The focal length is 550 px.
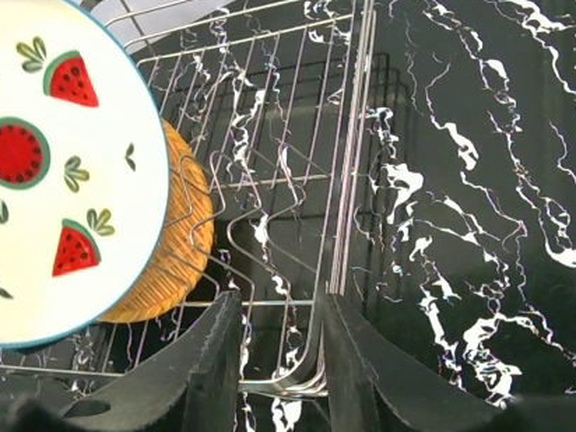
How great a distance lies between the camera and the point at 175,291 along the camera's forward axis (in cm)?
42.4

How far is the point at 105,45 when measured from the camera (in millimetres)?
354

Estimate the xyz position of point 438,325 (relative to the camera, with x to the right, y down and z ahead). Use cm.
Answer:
(10.2, 7.4, 36.9)

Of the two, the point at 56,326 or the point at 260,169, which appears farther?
the point at 260,169

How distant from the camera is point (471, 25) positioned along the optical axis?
0.506 meters

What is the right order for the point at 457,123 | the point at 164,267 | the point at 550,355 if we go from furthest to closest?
the point at 457,123
the point at 164,267
the point at 550,355

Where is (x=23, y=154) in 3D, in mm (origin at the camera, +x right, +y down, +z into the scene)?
(-155, -36, 319)

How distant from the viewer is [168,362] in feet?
0.311

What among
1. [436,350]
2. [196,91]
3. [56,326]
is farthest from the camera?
[196,91]

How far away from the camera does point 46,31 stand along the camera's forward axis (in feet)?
1.082

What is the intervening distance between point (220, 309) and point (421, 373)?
0.057 metres

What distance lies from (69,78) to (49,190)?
0.072 metres

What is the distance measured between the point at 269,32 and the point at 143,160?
301 millimetres

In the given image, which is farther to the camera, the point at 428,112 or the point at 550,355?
the point at 428,112

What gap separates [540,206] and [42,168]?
33.2 cm

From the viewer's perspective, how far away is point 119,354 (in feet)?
1.495

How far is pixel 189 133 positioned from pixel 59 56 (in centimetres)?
24.0

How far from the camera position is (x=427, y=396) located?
0.079 metres

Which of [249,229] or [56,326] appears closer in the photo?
[56,326]

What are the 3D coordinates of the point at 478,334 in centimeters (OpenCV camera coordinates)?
(12.5, 7.8, 35.6)

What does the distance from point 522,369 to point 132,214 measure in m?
0.268

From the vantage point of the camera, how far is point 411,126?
1.539 feet

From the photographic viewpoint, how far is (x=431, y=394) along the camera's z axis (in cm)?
8.0
